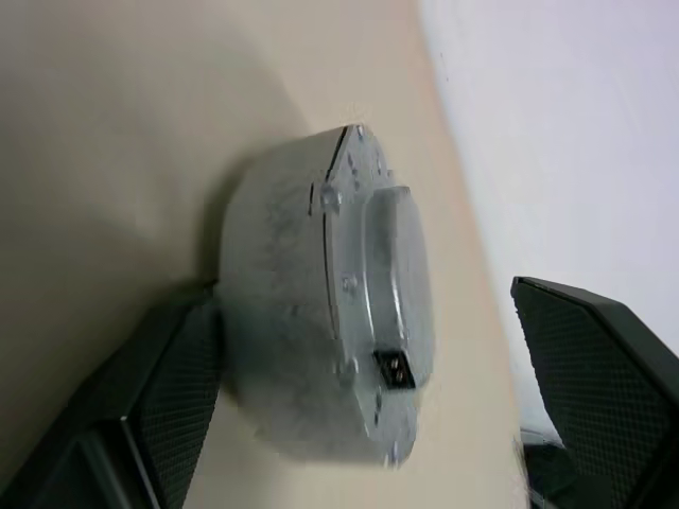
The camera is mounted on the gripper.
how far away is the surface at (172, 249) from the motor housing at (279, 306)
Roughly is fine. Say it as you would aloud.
three centimetres

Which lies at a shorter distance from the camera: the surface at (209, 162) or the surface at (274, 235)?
the surface at (274, 235)

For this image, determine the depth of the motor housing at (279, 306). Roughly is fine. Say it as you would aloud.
eight centimetres

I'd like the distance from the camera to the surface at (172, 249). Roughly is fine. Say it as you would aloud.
nine centimetres

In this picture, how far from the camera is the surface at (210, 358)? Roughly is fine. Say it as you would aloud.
eight centimetres

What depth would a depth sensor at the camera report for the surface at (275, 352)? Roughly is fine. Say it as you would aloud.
eight centimetres

